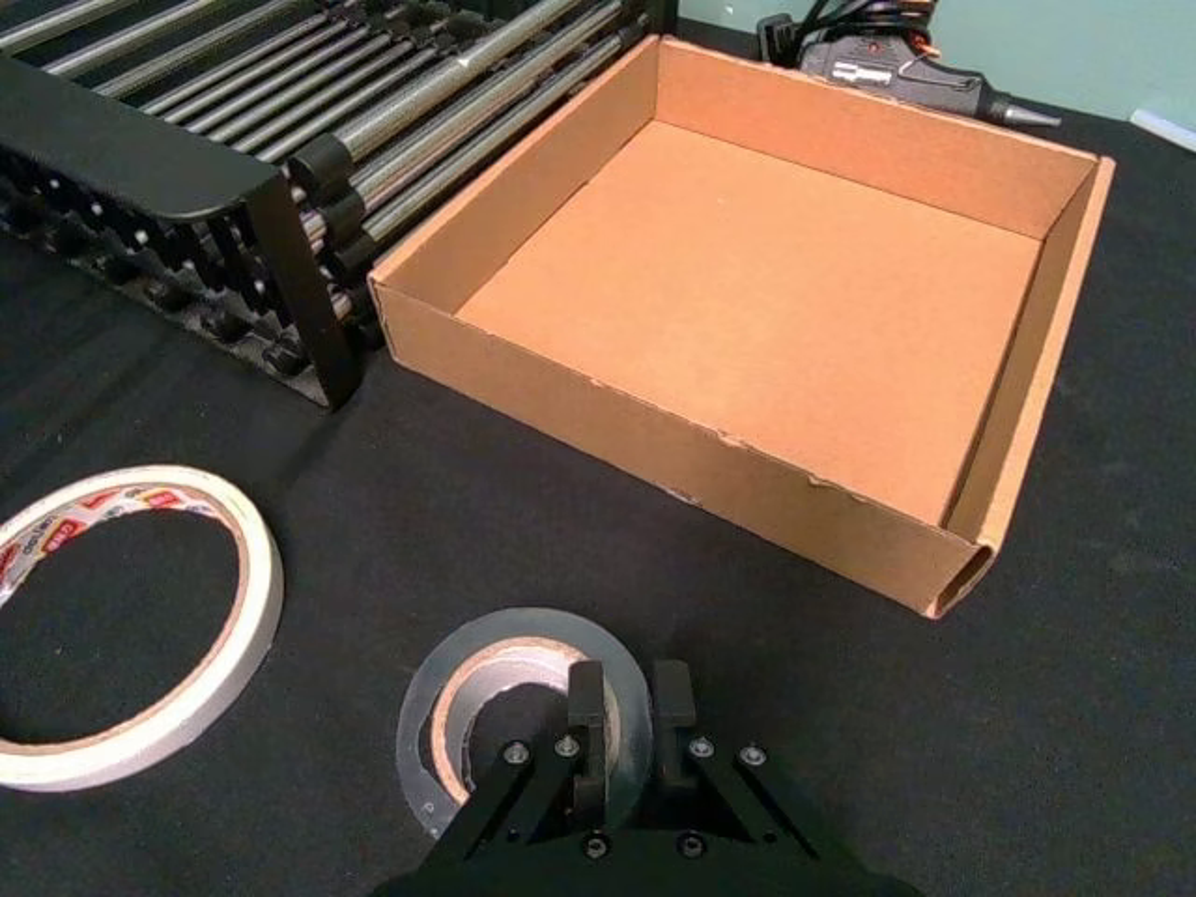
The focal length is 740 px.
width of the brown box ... 20cm
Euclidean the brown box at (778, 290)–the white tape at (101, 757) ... 26cm
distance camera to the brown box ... 29cm
